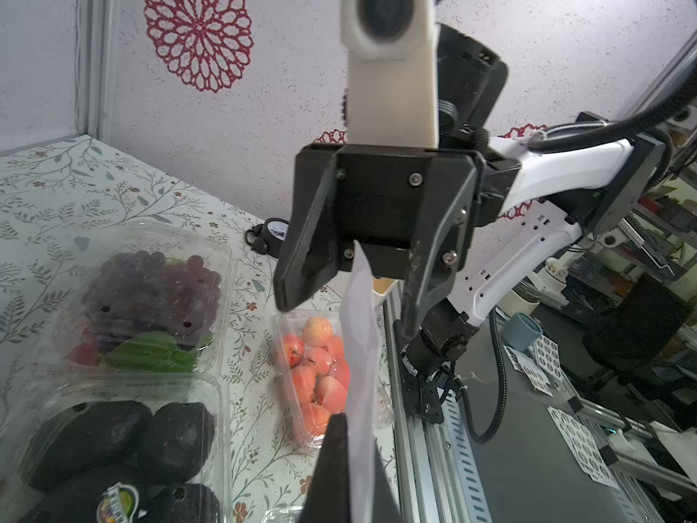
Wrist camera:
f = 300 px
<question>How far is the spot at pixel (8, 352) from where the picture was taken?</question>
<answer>The depth is 30.1 centimeters.</answer>
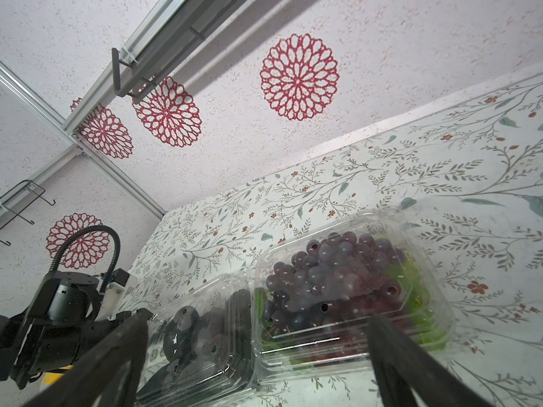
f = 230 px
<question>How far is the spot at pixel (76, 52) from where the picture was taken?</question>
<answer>The depth is 55.1 centimeters.</answer>
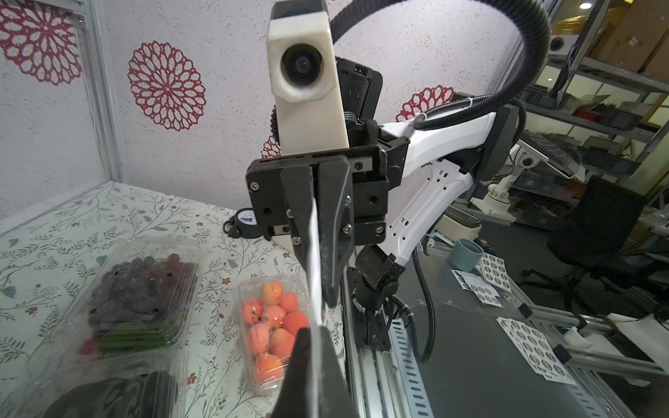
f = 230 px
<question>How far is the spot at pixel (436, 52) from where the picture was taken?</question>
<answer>The depth is 57.4 centimeters.</answer>
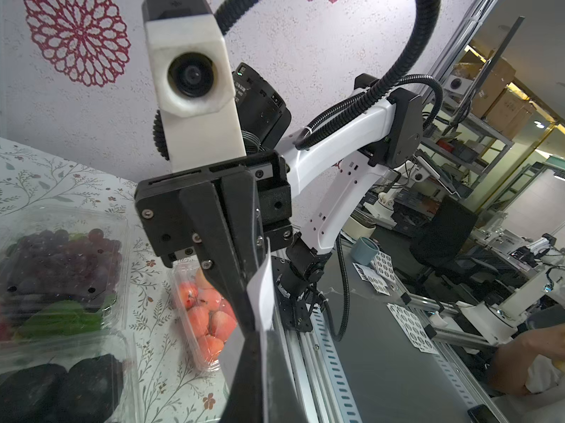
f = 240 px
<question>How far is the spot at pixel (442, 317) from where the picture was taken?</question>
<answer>The depth is 86.8 centimeters.</answer>
